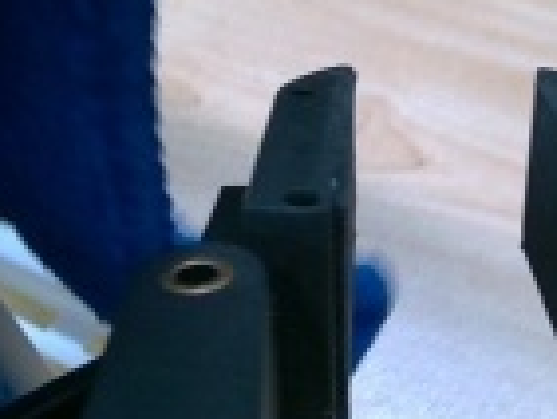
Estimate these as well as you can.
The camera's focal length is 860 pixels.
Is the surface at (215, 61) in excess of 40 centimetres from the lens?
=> no
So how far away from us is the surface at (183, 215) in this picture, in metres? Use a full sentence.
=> From the lens, the surface at (183, 215) is about 0.224 metres away.
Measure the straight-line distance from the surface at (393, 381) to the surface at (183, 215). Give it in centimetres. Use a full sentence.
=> The straight-line distance between the surface at (393, 381) and the surface at (183, 215) is 7.1 centimetres.
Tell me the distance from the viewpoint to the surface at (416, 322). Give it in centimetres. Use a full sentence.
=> The surface at (416, 322) lies at roughly 19.2 centimetres from the camera.
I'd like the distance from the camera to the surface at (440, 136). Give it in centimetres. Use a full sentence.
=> Seen from the camera, the surface at (440, 136) lies at a depth of 22.3 centimetres.
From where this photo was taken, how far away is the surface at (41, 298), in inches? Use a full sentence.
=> The estimated depth of the surface at (41, 298) from the camera is 8.5 inches.
